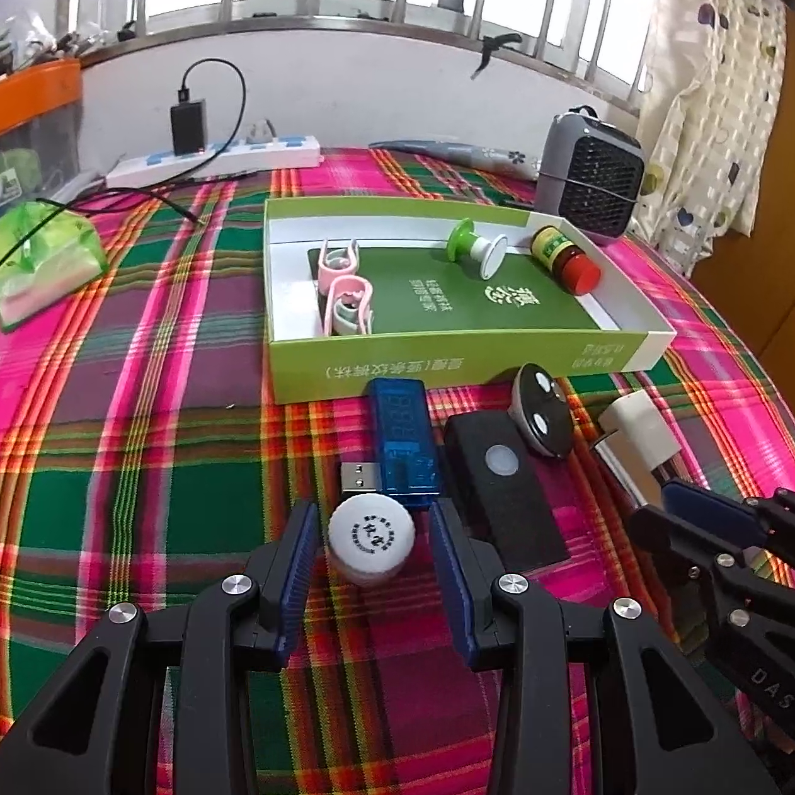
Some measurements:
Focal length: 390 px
Operator: What width must the gripper clear to close on the small white roll at (372, 534)? Use inches.
Robot: 1.1
Operator: What's the camera's distance to the green tissue pack at (61, 259)? Use inches.
Robot: 7.0
Operator: What is the distance between the green tissue pack at (61, 259) and the green-lined shallow box at (621, 332), measured point to point? Use inches.
Robot: 13.2
